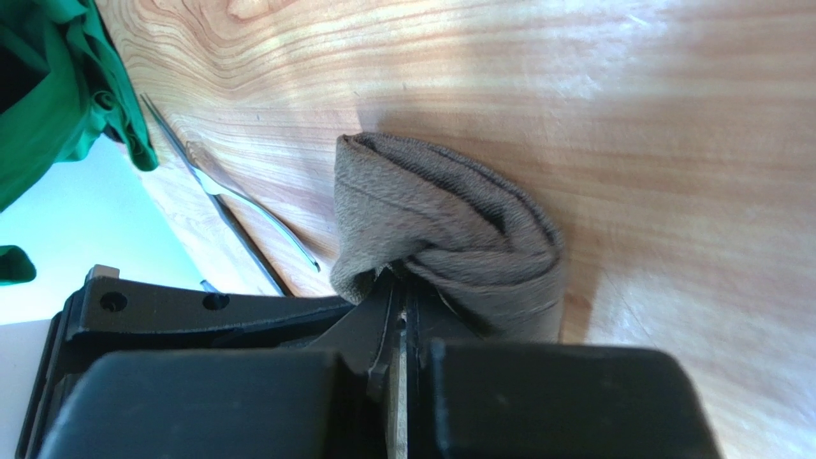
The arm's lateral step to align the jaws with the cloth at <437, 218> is 10 millimeters to the right.
